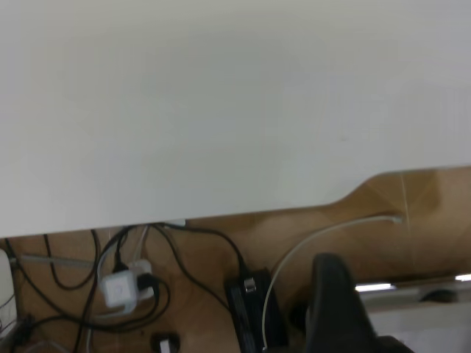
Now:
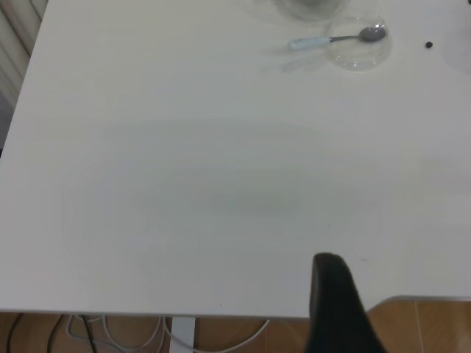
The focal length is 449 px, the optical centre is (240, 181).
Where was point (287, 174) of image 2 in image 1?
[254, 50]
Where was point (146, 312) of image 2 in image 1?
[124, 223]
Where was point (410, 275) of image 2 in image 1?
[394, 149]
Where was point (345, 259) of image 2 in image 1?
[325, 142]
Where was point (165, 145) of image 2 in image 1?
[106, 31]
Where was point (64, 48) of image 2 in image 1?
out of view
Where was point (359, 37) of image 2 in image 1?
out of view
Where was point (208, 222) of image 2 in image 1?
[172, 119]
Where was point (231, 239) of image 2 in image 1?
[200, 136]
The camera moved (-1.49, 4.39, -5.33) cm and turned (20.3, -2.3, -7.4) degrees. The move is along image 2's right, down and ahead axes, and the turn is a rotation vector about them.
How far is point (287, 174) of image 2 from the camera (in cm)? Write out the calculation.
In image 1: (254, 50)
Lens distortion: small
Without the rotation = (254, 50) rotated by (-20.3, 2.3, 7.4) degrees = (277, 216)
Shift in y = 216 - 174 = 42 px
Pixels from centre = 216 - 181 = 35 px
Depth = (focal length * move down - pixels from centre * move ahead) / shift = (449 * 4.39 - 35 * (-5.33)) / 42 = (1971.11 - (-186.55)) / 42 = 2157.66 / 42 = 51.4 cm
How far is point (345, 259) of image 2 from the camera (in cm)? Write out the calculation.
In image 1: (325, 142)
Lens distortion: small
Without the rotation = (325, 142) rotated by (-20.3, 2.3, 7.4) degrees = (341, 317)
Shift in y = 317 - 259 = 58 px
Pixels from centre = 317 - 181 = 136 px
Depth = (focal length * move down - pixels from centre * move ahead) / shift = (449 * 4.39 - 136 * (-5.33)) / 58 = (1971.11 - (-724.88)) / 58 = 2695.99 / 58 = 46.5 cm
